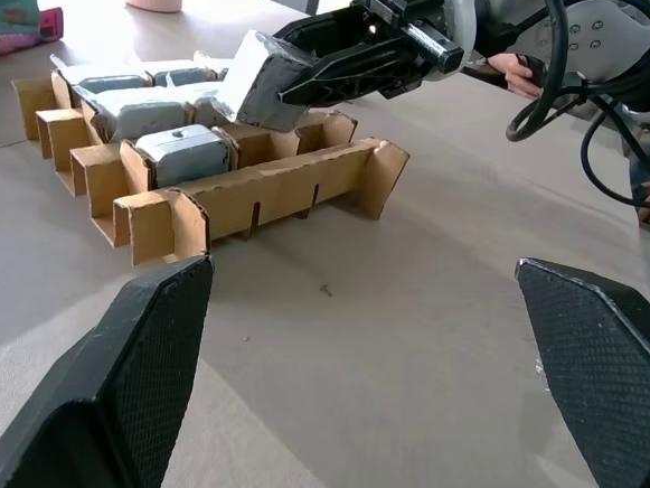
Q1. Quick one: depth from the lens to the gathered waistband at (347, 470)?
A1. gathered waistband not visible

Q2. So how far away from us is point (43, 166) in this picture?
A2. 243 mm

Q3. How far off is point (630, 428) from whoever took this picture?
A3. 66 mm

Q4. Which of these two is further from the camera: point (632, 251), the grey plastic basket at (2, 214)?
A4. not visible

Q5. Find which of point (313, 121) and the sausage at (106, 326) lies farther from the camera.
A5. no sausage in view

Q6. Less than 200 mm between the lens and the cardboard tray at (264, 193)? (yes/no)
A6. no

